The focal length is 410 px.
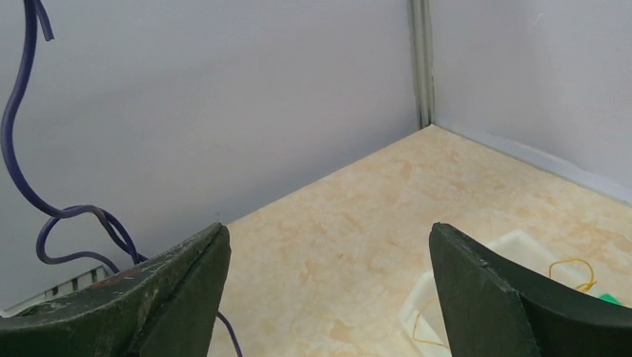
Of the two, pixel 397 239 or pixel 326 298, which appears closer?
pixel 326 298

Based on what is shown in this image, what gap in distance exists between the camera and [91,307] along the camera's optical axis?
0.076 metres

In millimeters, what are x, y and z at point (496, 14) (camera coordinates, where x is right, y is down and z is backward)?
(316, -288, -697)

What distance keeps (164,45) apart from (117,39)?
64 millimetres

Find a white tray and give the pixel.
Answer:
[511,248]

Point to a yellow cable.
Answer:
(572,272)

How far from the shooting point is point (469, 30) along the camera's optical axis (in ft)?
2.492

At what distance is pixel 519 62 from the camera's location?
27.40 inches

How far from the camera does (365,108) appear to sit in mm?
873

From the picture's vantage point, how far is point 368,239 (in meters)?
0.651

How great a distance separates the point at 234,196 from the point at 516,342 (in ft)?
2.461

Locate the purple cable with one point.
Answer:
(10, 125)

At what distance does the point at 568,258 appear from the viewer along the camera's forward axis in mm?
532

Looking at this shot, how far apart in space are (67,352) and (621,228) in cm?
68.6

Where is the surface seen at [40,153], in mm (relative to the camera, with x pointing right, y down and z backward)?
(-401, -36, -623)

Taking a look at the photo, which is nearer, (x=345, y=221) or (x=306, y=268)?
(x=306, y=268)

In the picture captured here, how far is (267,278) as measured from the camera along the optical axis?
0.627 m

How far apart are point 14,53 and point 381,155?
0.620 meters

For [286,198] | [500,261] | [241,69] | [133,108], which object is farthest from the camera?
[286,198]

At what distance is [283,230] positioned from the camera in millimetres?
715
